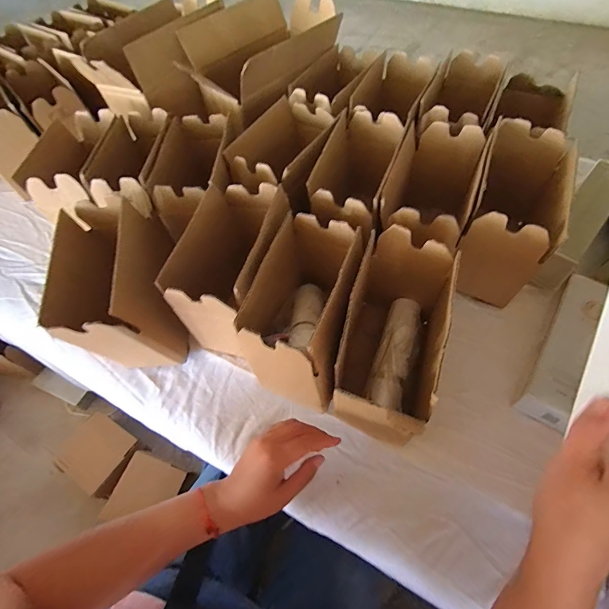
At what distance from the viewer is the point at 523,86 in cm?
62.9

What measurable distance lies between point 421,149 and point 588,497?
501 mm

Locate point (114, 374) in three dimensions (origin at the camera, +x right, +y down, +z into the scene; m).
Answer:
(-0.300, 0.110, 0.579)

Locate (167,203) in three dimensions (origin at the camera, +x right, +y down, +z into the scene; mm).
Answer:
(-204, -150, 547)

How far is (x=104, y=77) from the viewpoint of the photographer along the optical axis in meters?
0.673

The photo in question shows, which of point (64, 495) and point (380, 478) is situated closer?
point (380, 478)

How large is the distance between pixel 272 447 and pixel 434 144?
493 millimetres

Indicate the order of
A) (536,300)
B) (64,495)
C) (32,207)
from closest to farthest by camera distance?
(536,300) → (32,207) → (64,495)

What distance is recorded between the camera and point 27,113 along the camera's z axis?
72.9cm

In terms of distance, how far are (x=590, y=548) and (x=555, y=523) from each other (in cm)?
2.1

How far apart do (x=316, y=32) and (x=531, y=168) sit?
1.411ft

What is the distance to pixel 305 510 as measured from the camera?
44.9 cm

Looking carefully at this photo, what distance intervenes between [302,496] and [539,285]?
0.482m

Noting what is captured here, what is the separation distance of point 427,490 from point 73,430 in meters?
1.316

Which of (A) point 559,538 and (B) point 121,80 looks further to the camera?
(B) point 121,80

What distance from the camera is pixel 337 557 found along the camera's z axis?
515 mm

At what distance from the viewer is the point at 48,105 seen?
74.2cm

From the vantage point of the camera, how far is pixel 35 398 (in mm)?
1331

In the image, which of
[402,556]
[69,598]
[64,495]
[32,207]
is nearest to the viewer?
[69,598]

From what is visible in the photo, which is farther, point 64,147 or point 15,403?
point 15,403

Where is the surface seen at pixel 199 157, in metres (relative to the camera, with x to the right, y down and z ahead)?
(-0.205, -0.286, 0.714)

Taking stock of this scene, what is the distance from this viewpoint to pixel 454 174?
1.911ft

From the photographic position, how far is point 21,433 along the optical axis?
127.7 centimetres
